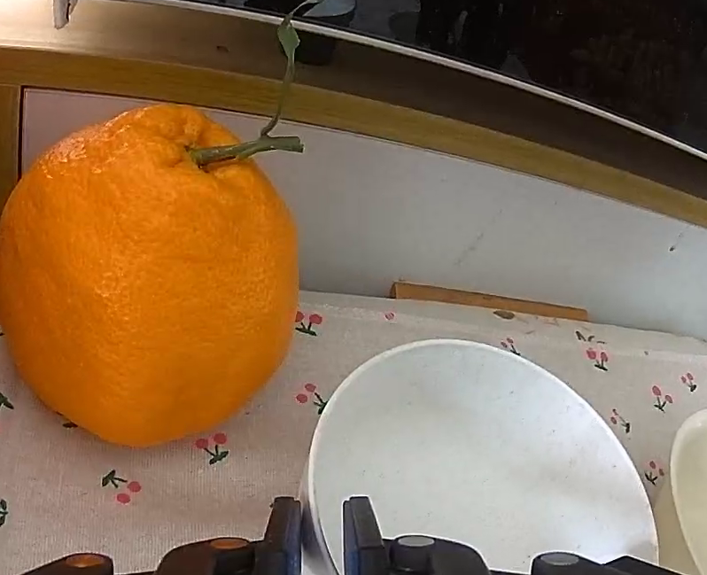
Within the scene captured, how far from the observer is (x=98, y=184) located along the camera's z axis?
0.494 ft

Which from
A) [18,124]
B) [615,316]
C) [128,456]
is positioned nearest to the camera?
[128,456]

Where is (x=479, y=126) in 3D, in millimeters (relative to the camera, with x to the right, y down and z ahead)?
(51, -66, 260)

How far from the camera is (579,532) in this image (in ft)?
0.600

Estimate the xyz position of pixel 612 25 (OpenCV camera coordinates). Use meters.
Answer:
(0.081, -0.084, 0.184)

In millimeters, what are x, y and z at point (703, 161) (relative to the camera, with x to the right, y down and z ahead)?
(201, -77, 337)

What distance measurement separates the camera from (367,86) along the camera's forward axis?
248 mm

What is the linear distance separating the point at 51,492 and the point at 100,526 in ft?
0.059

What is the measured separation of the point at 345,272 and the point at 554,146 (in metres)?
0.108

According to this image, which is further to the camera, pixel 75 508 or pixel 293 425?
pixel 293 425

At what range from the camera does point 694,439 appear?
238mm

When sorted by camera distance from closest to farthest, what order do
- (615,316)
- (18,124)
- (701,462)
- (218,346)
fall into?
1. (218,346)
2. (18,124)
3. (701,462)
4. (615,316)

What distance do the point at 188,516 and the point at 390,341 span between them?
0.381 ft

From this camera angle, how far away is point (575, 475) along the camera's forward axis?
0.194 meters

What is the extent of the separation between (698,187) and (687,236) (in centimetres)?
2.9

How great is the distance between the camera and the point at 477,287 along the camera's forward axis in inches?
12.68

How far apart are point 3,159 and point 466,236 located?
199 millimetres

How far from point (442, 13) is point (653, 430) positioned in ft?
0.733

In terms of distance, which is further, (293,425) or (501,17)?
(293,425)

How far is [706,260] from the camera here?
344 mm

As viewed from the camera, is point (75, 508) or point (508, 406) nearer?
point (75, 508)

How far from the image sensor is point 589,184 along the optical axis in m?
0.289

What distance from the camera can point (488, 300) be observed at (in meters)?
0.323
